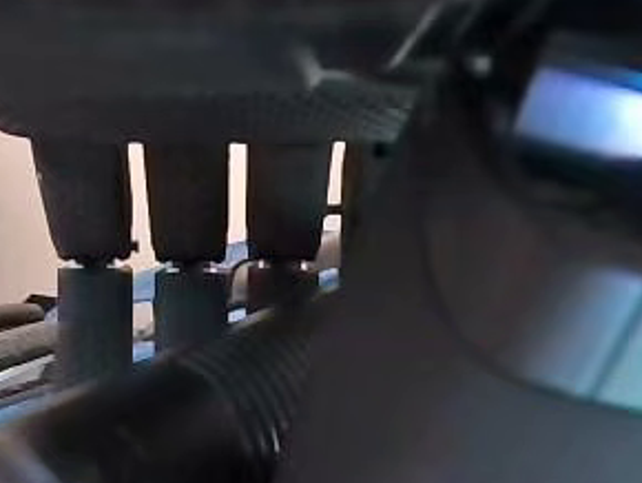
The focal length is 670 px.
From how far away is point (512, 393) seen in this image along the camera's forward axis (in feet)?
0.186

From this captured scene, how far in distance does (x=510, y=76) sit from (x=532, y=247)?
0.015 meters

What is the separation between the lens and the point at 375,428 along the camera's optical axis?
0.202 feet

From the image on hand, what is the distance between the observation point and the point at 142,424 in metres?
0.085

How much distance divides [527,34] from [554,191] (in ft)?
0.042

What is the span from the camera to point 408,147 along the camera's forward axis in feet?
0.213

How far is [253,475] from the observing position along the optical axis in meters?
0.089

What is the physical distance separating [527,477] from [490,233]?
22 mm

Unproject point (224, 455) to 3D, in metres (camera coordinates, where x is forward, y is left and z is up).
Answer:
(0.088, 0.013, -0.029)

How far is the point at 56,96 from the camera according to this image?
0.219ft

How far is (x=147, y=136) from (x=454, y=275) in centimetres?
6.7

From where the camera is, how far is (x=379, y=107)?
0.087m

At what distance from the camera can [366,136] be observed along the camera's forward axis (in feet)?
0.343

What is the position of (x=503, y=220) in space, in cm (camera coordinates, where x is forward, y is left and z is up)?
(5.6, -1.4, 0.1)

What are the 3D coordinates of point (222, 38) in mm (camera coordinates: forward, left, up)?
(58, 8, 16)

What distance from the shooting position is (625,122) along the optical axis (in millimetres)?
59

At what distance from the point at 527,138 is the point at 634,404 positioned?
23 mm

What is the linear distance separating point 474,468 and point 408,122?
1.26 inches
